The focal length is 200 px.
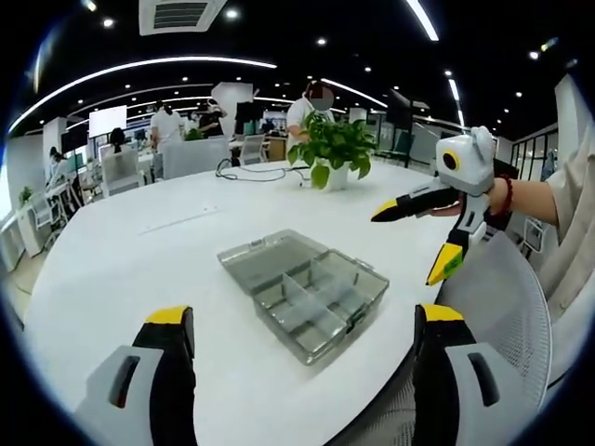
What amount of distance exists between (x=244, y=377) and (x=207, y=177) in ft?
3.173

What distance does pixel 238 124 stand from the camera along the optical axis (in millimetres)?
3460

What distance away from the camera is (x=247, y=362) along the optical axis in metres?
0.178

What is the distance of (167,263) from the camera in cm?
31.6

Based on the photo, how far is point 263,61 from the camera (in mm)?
3289

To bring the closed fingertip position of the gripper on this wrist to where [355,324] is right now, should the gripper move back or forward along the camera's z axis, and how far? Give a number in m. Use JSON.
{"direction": "forward", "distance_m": 0.099}

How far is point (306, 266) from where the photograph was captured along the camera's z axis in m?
0.295

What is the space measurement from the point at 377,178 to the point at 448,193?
0.906 m

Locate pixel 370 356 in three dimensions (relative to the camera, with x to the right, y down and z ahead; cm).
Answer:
(8.4, 16.6, 19.0)

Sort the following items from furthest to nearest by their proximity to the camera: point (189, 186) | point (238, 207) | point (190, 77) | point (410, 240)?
point (190, 77) → point (189, 186) → point (238, 207) → point (410, 240)

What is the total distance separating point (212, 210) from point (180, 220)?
105 millimetres

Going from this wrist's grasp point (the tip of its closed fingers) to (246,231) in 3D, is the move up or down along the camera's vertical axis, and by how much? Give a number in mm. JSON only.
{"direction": "up", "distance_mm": 36}

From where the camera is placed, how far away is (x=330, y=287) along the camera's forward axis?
27.6cm

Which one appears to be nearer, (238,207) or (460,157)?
(460,157)

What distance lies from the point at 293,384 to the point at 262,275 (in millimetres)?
164

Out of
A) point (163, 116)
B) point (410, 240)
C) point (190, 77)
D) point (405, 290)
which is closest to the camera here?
point (405, 290)

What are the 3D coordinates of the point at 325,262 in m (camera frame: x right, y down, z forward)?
(0.039, 0.066, 0.318)

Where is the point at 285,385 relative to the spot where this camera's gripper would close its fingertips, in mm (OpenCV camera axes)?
(-21, 118, 42)

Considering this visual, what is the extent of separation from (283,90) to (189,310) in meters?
6.268

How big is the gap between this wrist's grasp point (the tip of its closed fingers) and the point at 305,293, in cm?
11.6

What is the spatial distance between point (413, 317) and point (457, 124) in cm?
650.4

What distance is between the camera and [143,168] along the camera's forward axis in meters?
1.846

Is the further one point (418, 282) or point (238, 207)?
point (238, 207)

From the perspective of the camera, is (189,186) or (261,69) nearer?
(189,186)

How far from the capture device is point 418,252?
402 millimetres

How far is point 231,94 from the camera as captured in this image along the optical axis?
4.330 metres

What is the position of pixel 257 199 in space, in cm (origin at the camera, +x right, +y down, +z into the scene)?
(-15.2, -7.7, 64.8)
